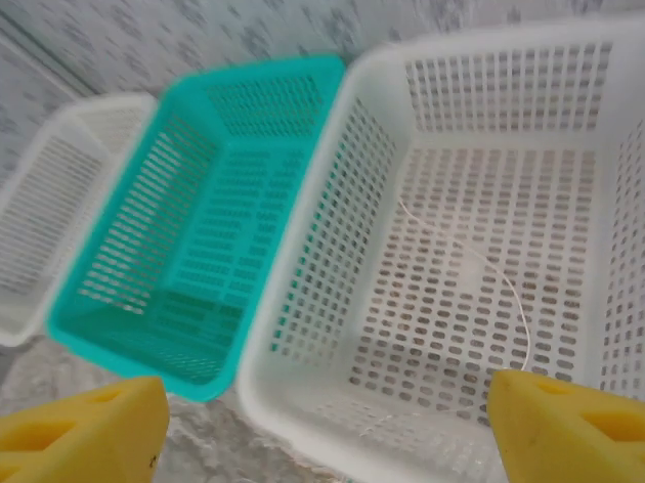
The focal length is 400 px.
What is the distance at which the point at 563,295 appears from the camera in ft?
1.037

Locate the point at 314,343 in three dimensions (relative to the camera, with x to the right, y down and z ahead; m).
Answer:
(-0.007, 0.087, 0.341)

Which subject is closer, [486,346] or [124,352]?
[486,346]

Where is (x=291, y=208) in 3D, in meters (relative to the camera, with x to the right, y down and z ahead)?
(-0.027, -0.028, 0.340)

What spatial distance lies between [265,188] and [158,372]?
262mm

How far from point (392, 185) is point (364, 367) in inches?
7.38

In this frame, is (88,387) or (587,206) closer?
(587,206)

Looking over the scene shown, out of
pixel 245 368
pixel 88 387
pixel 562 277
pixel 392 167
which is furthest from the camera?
pixel 88 387

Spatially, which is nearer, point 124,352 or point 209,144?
point 124,352

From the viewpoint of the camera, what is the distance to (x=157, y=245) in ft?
1.659

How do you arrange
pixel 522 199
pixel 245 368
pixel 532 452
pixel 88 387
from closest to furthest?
pixel 532 452, pixel 245 368, pixel 522 199, pixel 88 387

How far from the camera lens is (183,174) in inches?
20.94

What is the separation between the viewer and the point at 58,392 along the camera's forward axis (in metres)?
0.515

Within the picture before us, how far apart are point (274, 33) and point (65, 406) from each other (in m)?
0.478

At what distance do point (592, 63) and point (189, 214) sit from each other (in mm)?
465

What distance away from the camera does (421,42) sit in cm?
36.1

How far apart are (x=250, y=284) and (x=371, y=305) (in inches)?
5.83

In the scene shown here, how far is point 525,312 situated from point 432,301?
0.077 metres

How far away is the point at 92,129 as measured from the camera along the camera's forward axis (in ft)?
2.154

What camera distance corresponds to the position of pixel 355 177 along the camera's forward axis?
383 millimetres

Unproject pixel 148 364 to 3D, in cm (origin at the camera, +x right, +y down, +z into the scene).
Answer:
(-14.9, 10.6, 34.1)

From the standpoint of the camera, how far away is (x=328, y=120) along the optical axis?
0.368 meters

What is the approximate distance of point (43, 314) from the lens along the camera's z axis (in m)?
0.424
